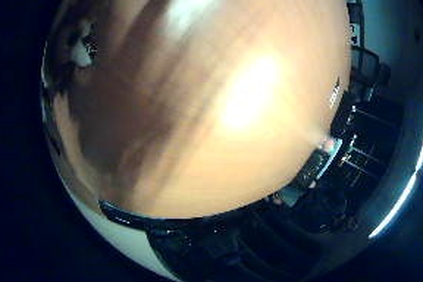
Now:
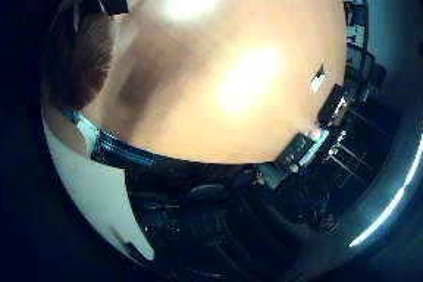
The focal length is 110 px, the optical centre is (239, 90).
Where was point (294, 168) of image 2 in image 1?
[311, 183]
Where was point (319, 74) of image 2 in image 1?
[336, 85]
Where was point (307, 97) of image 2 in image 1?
[325, 115]
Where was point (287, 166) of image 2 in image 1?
[304, 183]
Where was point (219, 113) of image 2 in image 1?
[239, 174]
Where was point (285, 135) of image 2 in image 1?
[302, 156]
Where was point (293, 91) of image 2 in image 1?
[316, 116]
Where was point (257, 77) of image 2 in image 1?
[287, 118]
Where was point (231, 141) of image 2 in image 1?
[252, 188]
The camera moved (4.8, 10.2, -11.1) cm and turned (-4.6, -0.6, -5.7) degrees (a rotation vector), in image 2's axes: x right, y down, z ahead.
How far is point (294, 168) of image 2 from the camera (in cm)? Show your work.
Same point in image 1: (311, 183)
Lens distortion: too large to triangulate
Depth by eye ≈ 87.0 cm
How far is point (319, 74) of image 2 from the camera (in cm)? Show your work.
Same point in image 1: (336, 85)
Lens distortion: too large to triangulate
Depth by eye ≈ 59.8 cm
